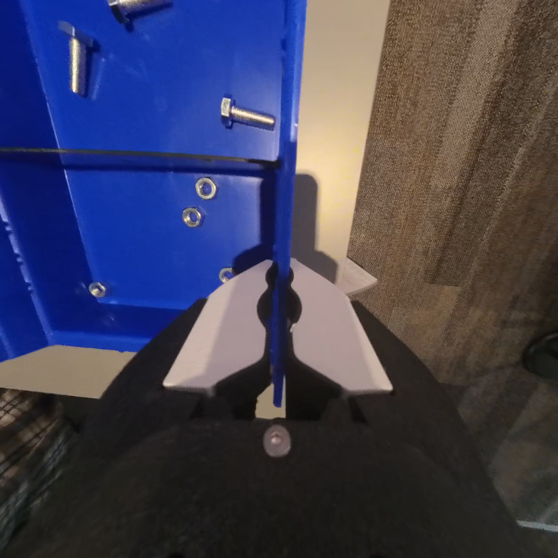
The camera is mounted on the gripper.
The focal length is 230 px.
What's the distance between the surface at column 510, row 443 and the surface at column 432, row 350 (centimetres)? 74.3cm
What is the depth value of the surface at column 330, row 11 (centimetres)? 15.3cm
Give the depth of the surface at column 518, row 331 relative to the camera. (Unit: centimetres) 100.5cm
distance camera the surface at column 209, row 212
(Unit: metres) 0.194m
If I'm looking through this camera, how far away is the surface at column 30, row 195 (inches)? 6.8in
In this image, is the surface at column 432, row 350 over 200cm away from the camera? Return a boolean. false
